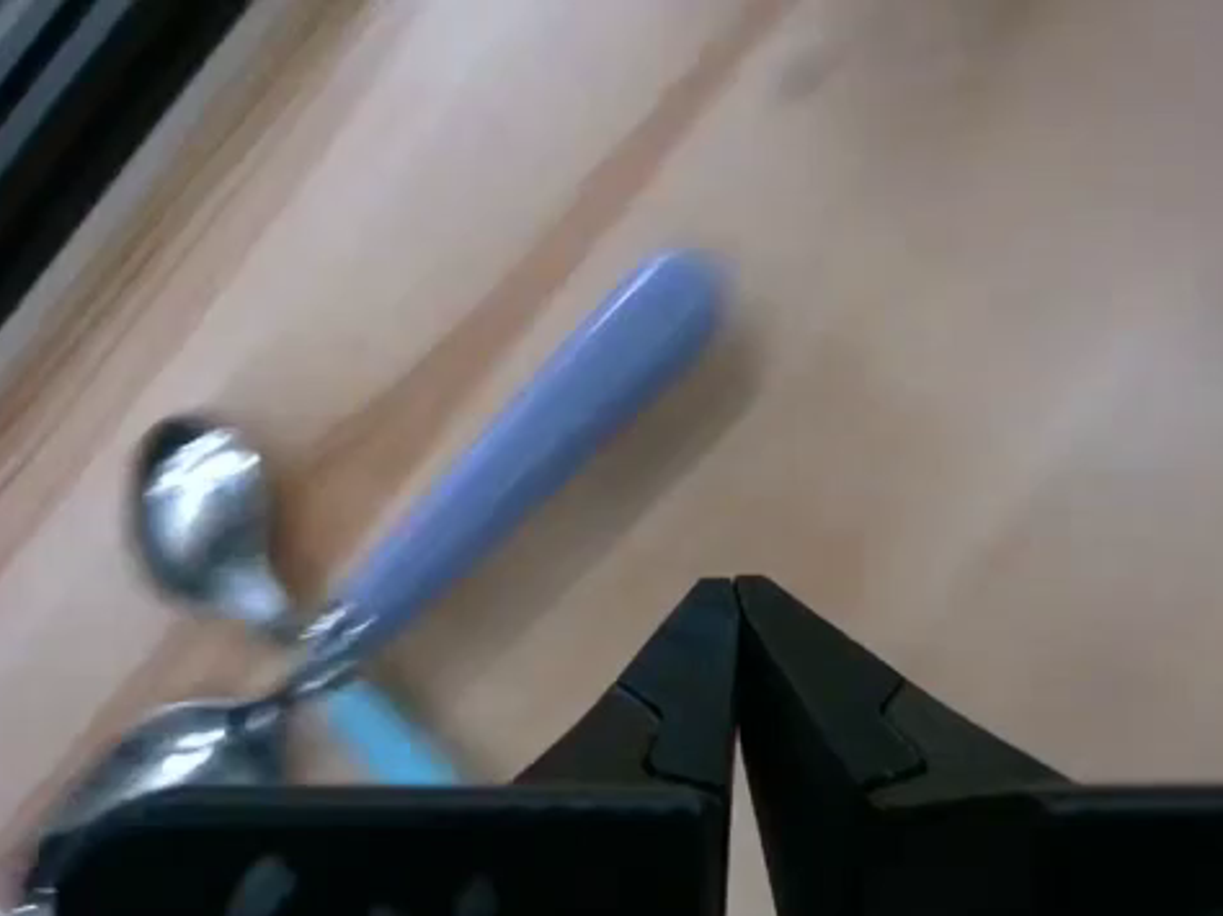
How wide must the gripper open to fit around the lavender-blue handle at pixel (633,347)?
0.6 inches.
